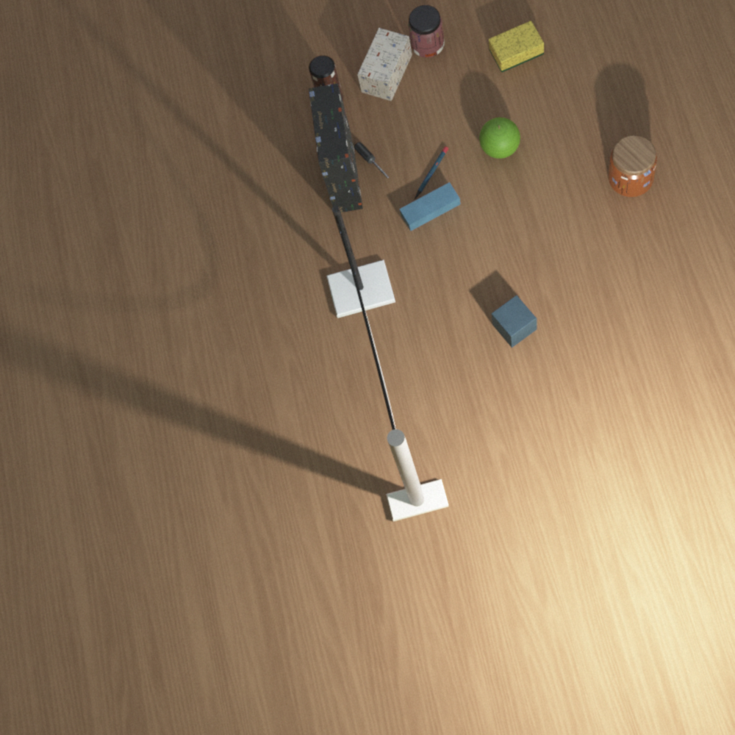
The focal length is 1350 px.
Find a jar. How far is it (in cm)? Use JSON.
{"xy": [425, 31], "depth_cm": 274.3}
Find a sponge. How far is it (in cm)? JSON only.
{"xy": [516, 46], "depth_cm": 277.0}
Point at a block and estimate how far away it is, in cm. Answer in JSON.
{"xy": [430, 206], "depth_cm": 268.3}
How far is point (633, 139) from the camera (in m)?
2.60
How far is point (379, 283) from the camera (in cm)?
265.4
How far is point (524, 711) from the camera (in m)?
2.36
